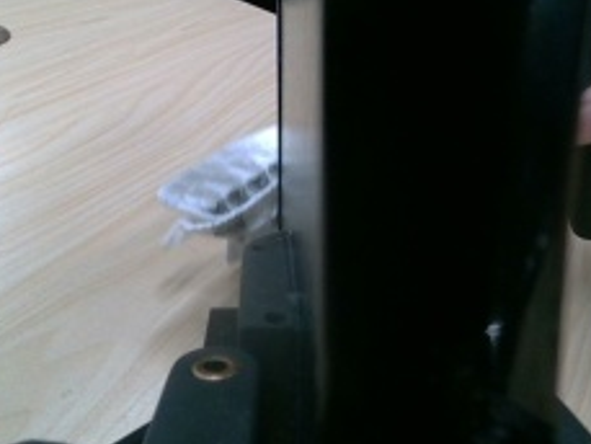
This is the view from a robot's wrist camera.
**Question:** I'd like the distance from the camera to the spot at (117,169). Answer in m.
**Answer:** 0.322 m.

**Question:** Tell me whether the spot at (78,9) is closer to the camera than the spot at (225,391).
**Answer:** No.

**Question:** Looking from the camera, how much further away is the spot at (40,65) than the spot at (40,434)? Answer in m.
**Answer:** 0.202 m.

**Question:** how much further back is the spot at (135,238) compared to the plate seen at (427,194)
Answer in m.
**Answer:** 0.230 m.

**Question:** Where along the depth axis is the spot at (81,24), counting from the camera? Answer in m.
**Answer:** 0.463 m.

**Question:** Give the 3D distance separating the plate seen at (427,194) and the spot at (225,391). Answer in m.
**Answer:** 0.038 m.

**Question:** Calculate the distance from the spot at (40,434) to the spot at (135,238). Answer in m.
**Answer:** 0.112 m.

**Question:** How far apart are the spot at (117,169) and the spot at (40,65) in real space, point to point? Answer in m.
**Answer:** 0.136 m.

